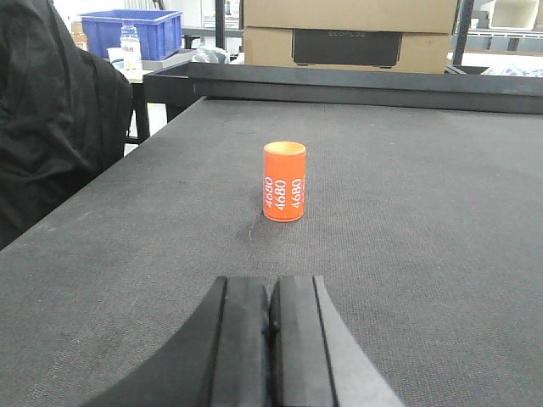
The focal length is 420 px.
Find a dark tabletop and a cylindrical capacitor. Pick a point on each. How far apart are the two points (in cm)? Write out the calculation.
Dark tabletop: pixel (441, 254), depth ≈ 41.2 cm
Cylindrical capacitor: pixel (285, 181), depth ≈ 43.5 cm
Difference in the image plane ≈ 16.8 cm
Depth difference = 43.5 - 41.2 = 2.3 cm
Distance = √(difference in the image plane² + depth difference²) = √(16.8² + 2.3²) = 17.0 cm
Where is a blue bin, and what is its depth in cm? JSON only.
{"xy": [161, 32], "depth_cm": 143.0}
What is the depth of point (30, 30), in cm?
56.5
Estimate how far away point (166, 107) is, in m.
1.183
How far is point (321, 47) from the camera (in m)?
1.011
